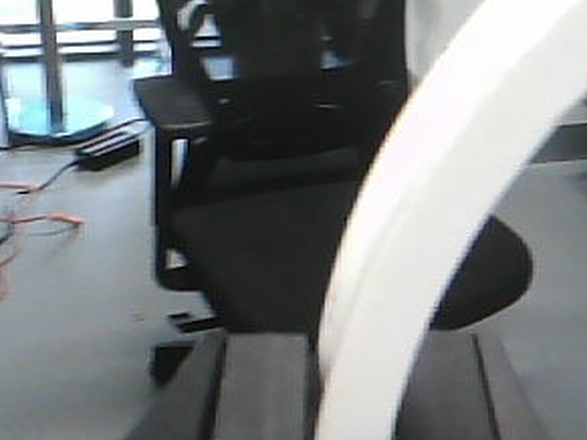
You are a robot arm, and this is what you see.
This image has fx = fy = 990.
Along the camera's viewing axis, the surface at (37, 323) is 6.7 ft out.
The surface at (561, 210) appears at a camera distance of 8.2 ft.
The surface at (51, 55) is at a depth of 9.0 ft.
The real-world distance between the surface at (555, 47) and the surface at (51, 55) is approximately 9.1 ft.
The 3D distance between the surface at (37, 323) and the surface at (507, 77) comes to 6.7 ft.
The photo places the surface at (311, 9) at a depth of 5.5 ft.
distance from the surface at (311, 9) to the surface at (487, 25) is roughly 5.4 ft
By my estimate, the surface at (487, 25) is 0.3 ft from the camera.
